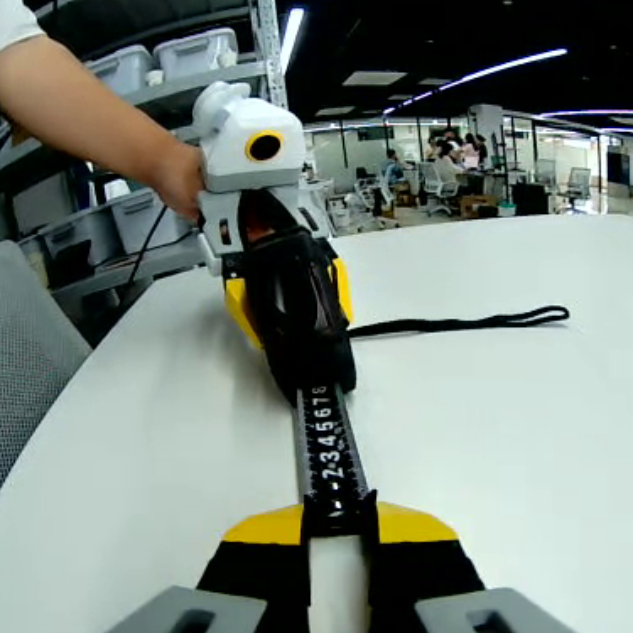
> Quick one: is the numbered blade seen at (331, 476) under 3.8 cm wide?
Yes
> From where this photo was taken, how far away is the numbered blade seen at (331, 476)?
12.8 cm
> For this image, determine the depth of the thin black strap seen at (542, 316).
25.3 cm
